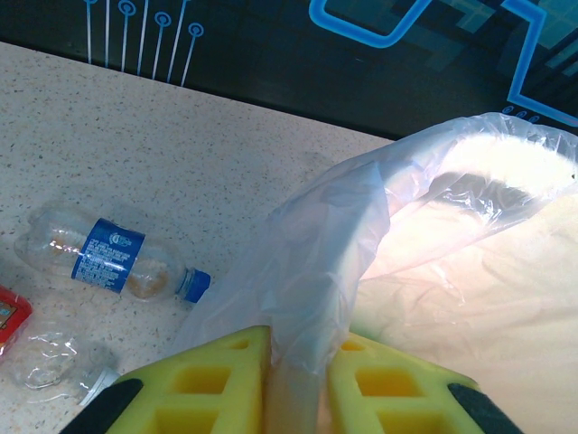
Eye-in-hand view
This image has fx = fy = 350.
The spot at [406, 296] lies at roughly 255 millimeters from the camera.
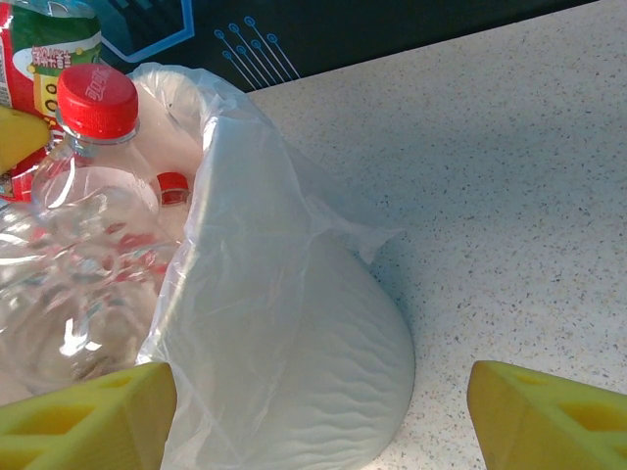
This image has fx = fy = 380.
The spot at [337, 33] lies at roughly 587 millimeters from the camera.
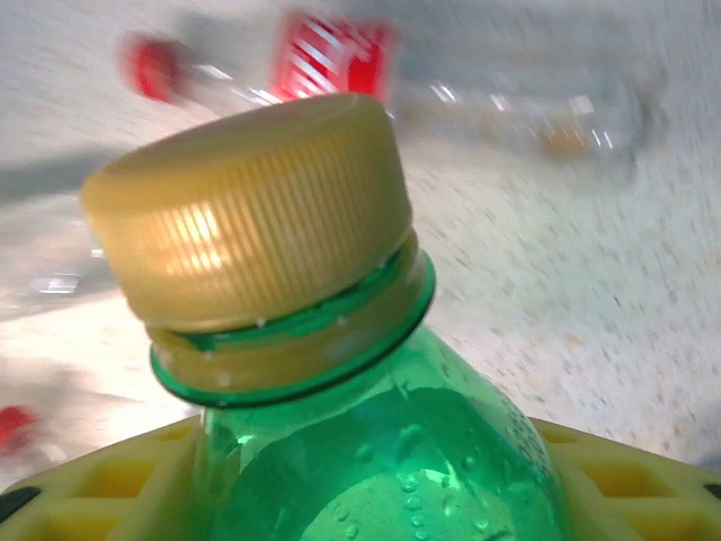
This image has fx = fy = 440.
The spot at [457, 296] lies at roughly 245 millimeters from the camera.
